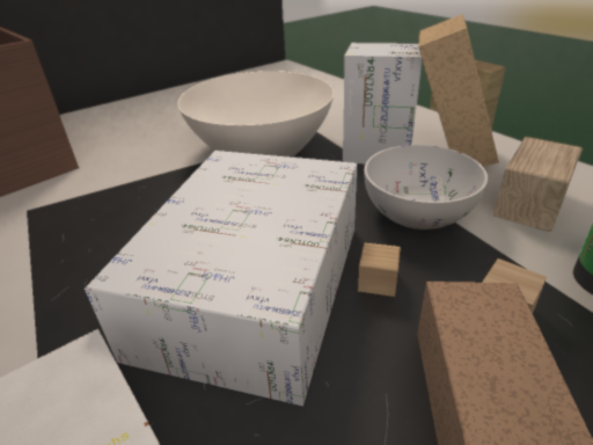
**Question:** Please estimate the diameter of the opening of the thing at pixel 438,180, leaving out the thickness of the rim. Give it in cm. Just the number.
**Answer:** 9.7

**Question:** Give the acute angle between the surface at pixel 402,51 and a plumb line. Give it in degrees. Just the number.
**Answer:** 89

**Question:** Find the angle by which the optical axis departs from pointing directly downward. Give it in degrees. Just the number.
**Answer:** 55

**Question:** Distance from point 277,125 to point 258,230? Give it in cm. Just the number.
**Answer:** 16.9

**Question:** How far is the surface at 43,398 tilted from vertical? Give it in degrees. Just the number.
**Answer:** 90

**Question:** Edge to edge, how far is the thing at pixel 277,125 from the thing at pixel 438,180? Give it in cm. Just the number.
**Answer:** 7.6

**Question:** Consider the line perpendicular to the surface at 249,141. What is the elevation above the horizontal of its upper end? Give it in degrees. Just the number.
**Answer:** 26

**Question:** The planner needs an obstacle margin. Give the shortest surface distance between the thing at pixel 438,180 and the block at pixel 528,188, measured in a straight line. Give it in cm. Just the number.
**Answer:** 1.3

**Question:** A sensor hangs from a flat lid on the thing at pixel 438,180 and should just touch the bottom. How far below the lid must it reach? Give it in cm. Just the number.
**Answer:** 3.5

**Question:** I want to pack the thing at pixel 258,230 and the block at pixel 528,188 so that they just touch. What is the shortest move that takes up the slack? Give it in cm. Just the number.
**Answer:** 12.4

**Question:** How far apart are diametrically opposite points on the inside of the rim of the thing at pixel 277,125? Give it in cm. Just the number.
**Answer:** 16.6

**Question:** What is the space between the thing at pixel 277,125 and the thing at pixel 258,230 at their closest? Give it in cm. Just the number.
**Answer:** 5.1

